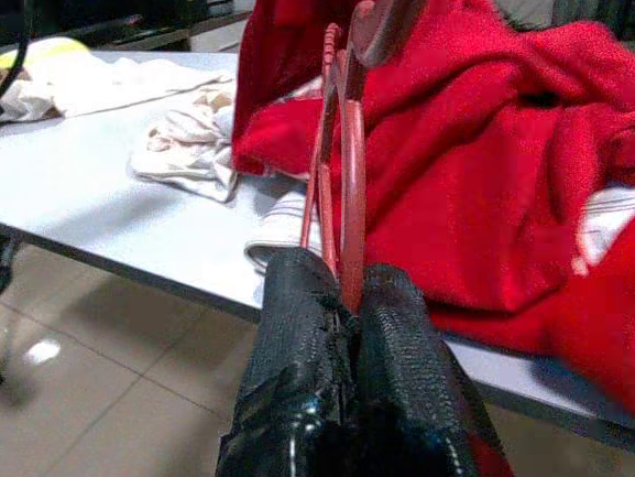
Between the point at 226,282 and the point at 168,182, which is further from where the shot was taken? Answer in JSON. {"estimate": "point at 168,182"}
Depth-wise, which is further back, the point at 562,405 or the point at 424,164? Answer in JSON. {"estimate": "point at 424,164"}
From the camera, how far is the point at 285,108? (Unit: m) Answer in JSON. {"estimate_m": 0.309}
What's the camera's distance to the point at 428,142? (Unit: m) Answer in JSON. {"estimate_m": 0.246}
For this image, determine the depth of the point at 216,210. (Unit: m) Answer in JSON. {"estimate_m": 0.389}
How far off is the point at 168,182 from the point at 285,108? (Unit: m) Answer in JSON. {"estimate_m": 0.189}
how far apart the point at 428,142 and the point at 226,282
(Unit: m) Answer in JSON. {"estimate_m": 0.161}
